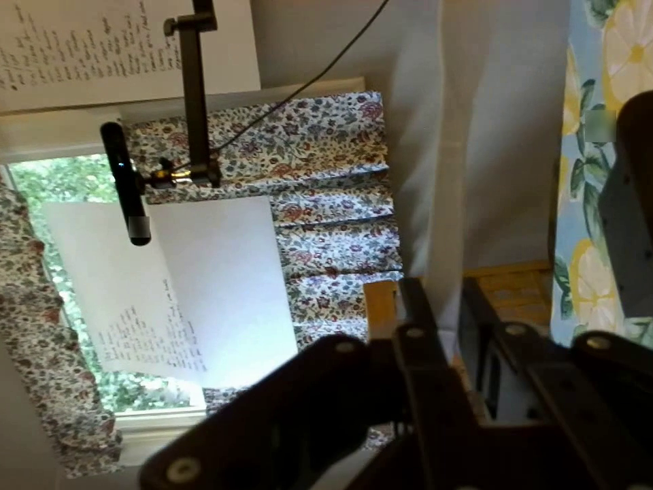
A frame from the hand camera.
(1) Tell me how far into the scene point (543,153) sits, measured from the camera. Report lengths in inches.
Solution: 52.4 in
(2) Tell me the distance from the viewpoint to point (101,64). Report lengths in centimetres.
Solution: 127.4 cm
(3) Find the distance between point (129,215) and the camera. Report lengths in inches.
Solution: 27.5 in
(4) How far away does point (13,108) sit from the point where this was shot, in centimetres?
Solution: 134.2 cm
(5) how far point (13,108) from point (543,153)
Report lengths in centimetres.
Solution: 140.4 cm
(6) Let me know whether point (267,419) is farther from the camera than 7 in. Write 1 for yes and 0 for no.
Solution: 0
